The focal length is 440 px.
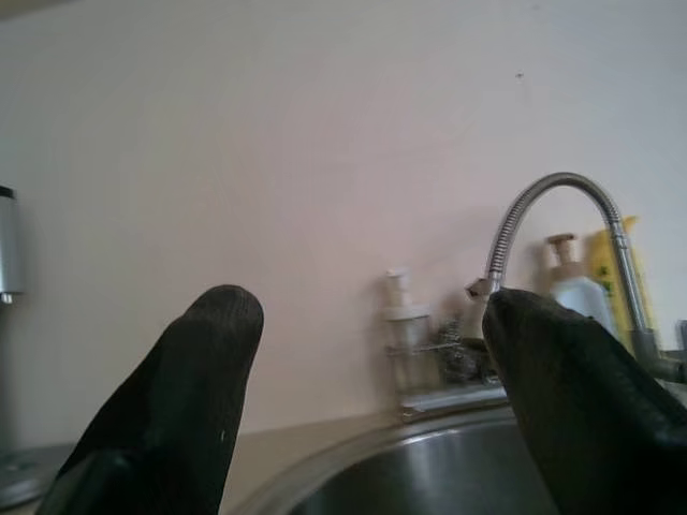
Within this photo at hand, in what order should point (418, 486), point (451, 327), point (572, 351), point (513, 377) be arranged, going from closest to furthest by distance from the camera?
point (572, 351) < point (513, 377) < point (418, 486) < point (451, 327)

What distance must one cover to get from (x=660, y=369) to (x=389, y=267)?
327 millimetres

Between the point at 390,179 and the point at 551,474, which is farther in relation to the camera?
the point at 390,179

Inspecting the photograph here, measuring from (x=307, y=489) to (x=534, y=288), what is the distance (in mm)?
380

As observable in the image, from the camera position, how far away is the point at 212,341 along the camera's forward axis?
75 mm

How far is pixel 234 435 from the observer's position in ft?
0.286

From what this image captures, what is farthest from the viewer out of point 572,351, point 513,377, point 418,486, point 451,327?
point 451,327

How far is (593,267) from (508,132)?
21.2 centimetres

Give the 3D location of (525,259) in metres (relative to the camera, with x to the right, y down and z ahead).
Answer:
(0.238, 0.004, 0.582)

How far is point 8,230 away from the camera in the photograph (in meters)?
0.604

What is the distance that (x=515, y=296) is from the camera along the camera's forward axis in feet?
0.314

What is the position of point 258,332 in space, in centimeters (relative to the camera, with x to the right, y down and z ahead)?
(-2.1, 1.7, 10.1)

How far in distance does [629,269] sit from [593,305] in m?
0.056

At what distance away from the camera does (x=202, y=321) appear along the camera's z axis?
0.267 feet

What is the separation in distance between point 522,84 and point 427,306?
340 millimetres

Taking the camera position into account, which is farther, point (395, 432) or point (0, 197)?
point (0, 197)

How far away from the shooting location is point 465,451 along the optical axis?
48.3 centimetres

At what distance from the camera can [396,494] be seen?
441mm

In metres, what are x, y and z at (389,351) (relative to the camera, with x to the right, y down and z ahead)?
(0.057, 0.130, 0.597)

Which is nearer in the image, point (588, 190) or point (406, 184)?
point (588, 190)

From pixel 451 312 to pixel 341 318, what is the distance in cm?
15.1

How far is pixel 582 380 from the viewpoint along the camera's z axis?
66mm

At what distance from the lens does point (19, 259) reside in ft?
2.075
